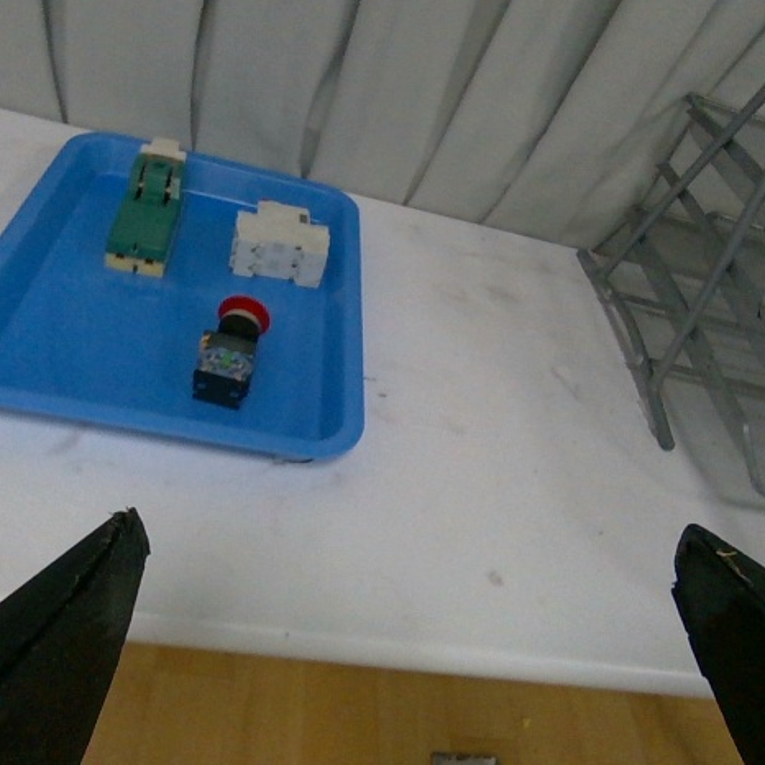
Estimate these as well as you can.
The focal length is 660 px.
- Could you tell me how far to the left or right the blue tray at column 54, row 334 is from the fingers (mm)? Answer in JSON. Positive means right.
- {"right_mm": -201}
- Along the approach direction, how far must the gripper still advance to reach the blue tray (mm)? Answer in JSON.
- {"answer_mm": 320}
